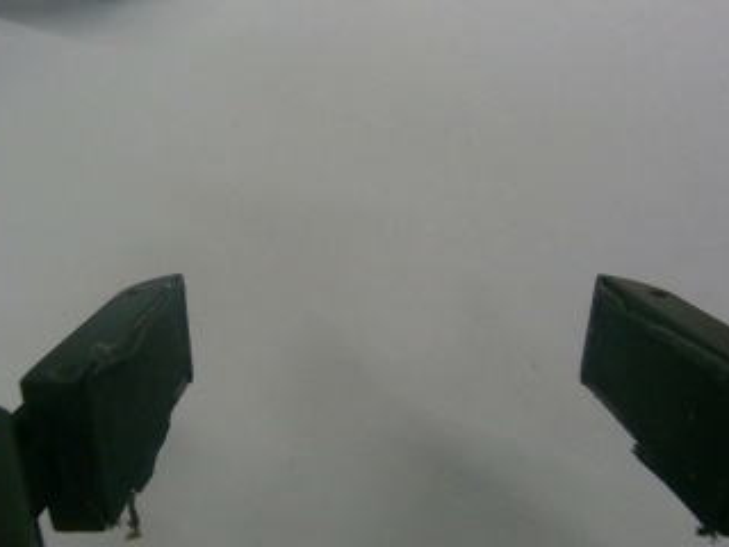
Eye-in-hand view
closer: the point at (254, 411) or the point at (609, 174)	The point at (254, 411)
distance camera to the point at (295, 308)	6.0 inches
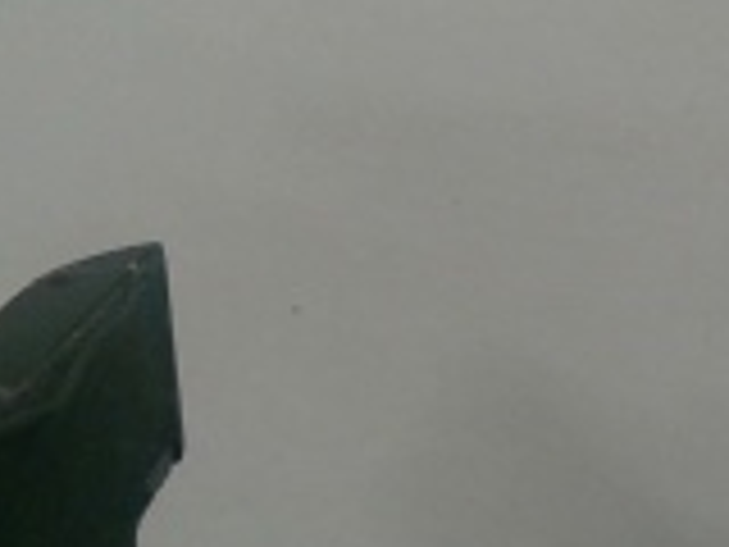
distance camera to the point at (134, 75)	7.5 inches
